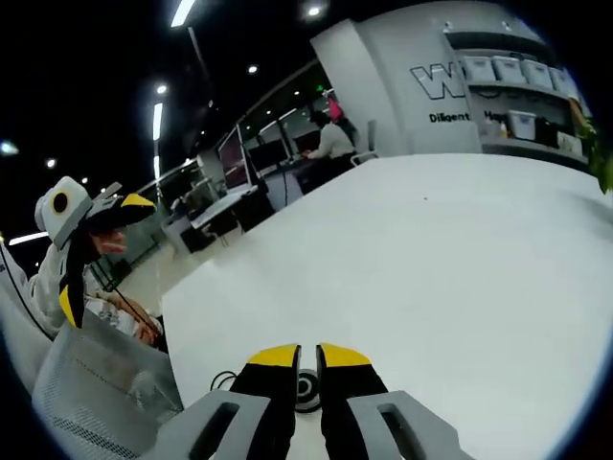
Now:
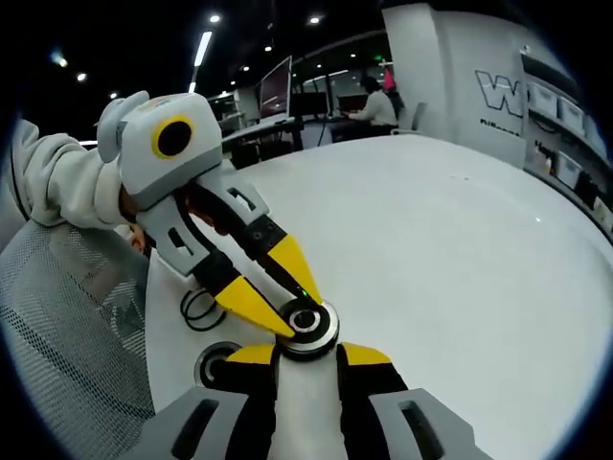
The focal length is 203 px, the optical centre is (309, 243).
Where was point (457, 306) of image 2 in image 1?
[426, 337]
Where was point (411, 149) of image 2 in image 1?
[370, 180]
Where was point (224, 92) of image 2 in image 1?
[187, 160]
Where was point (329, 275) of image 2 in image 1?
[318, 342]
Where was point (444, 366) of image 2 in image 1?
[421, 388]
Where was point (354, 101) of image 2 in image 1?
[309, 138]
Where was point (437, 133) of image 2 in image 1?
[393, 146]
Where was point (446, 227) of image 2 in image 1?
[411, 264]
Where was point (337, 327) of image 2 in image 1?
hidden
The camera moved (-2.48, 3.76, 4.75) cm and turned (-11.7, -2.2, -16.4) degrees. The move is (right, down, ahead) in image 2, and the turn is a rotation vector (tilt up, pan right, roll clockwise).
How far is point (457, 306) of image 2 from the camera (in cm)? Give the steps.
In image 1: (426, 337)
Lens distortion: too large to triangulate
Depth ≈ 12.8 cm
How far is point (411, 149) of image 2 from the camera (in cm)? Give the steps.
In image 1: (370, 180)
Lens distortion: too large to triangulate
Depth ≈ 56.6 cm
